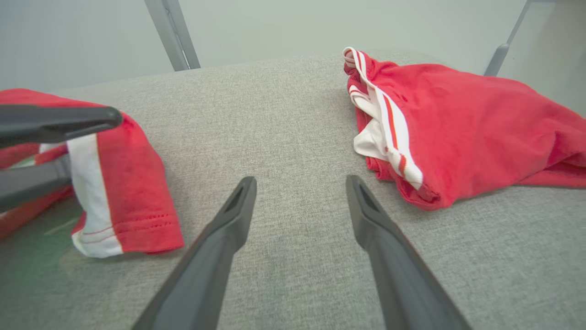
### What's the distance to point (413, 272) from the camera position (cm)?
Point (413, 272) sits 6.3 cm from the camera.

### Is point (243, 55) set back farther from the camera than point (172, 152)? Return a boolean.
True

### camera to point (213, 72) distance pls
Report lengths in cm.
Seen from the camera, point (213, 72) lies at a depth of 30.6 cm.

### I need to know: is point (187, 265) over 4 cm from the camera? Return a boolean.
True

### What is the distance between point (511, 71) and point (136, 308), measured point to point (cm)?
Point (511, 71) and point (136, 308) are 111.5 cm apart.

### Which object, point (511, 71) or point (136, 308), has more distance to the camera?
Of the pair point (511, 71) and point (136, 308), the one farther out is point (511, 71).

